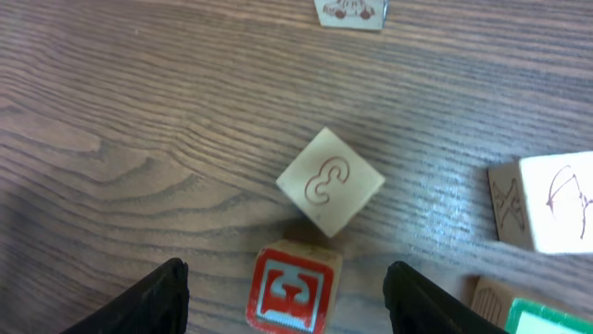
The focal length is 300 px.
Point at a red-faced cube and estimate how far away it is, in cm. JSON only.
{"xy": [297, 267], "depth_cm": 10.9}
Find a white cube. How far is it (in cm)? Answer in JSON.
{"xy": [540, 185], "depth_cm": 9.5}
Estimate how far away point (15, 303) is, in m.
0.179
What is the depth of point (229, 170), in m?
0.155
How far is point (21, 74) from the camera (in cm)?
20.3
